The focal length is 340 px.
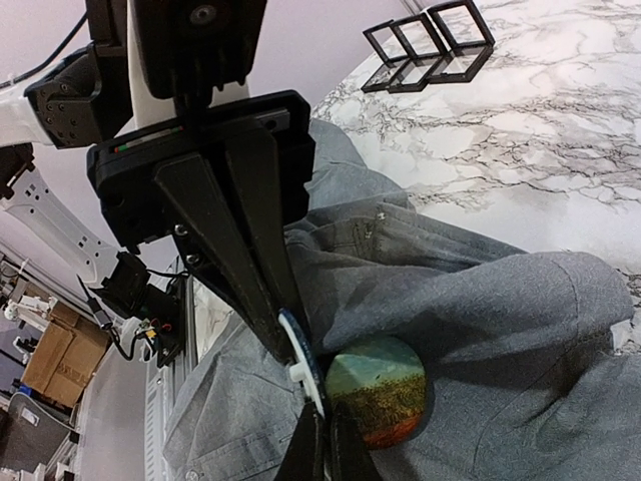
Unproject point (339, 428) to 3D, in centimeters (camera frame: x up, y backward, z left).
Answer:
(-4.8, -7.7, -0.4)

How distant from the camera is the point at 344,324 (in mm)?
120

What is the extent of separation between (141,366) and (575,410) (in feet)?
2.013

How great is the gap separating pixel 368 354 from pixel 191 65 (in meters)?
0.110

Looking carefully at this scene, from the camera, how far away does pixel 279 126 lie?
14.7cm

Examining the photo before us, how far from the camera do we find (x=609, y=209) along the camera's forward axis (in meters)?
0.157

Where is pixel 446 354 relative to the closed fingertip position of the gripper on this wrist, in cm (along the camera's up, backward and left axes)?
(0.8, -2.9, -4.7)

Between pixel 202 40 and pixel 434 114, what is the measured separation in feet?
1.039

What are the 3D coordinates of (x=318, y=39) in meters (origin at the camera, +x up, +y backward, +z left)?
(0.403, -0.612, 0.006)

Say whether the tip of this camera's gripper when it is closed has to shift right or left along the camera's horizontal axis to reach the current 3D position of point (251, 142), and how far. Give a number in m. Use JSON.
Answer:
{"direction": "left", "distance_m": 0.028}

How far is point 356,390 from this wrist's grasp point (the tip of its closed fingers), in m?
0.019

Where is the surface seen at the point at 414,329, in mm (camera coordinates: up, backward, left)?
(-31, -114, -32)

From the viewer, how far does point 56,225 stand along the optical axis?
1.176 ft

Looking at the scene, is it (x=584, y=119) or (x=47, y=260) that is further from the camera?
(x=47, y=260)

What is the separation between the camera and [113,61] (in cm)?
16.7

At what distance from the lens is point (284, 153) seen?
0.154 metres

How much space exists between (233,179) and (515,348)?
119mm

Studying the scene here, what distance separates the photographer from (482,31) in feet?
1.066

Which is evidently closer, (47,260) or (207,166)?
(207,166)

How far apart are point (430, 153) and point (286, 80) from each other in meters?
0.431

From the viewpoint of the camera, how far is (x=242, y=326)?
1.006 ft

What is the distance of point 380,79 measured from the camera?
0.479 meters

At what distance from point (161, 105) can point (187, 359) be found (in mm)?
390

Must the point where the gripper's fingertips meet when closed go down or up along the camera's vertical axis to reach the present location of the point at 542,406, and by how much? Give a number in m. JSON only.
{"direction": "down", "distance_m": 0.023}

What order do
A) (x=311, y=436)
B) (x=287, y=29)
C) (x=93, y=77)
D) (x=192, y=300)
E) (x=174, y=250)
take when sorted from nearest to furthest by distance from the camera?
(x=311, y=436)
(x=93, y=77)
(x=192, y=300)
(x=287, y=29)
(x=174, y=250)

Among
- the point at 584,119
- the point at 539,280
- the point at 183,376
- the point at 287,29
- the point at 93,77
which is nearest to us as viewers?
the point at 539,280

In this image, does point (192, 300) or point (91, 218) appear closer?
point (192, 300)
